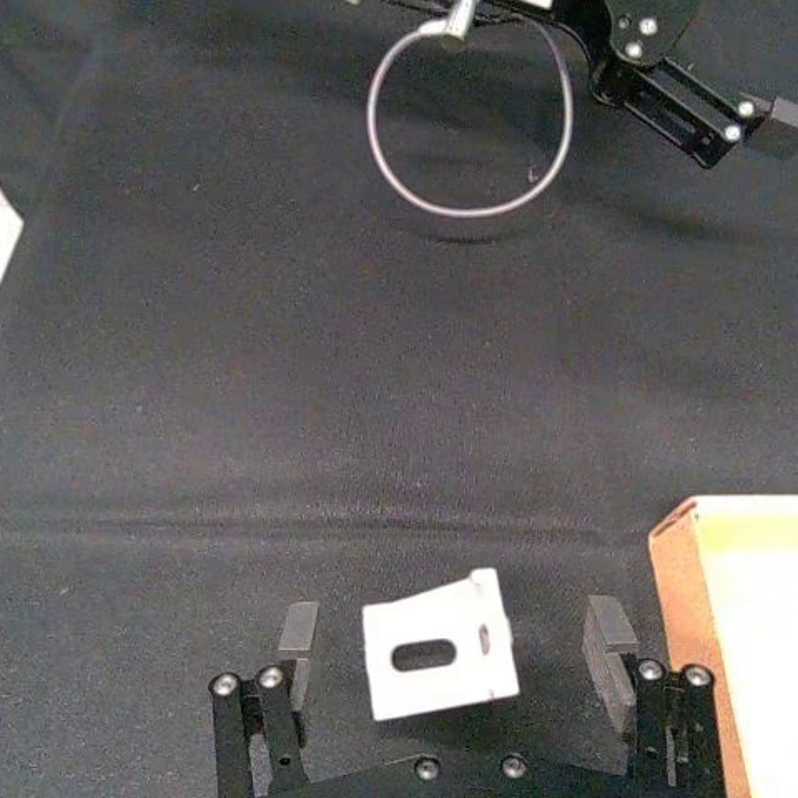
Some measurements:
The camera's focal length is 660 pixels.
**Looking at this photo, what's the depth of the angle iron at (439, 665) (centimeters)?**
21.4cm

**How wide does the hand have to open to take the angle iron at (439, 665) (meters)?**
0.035m

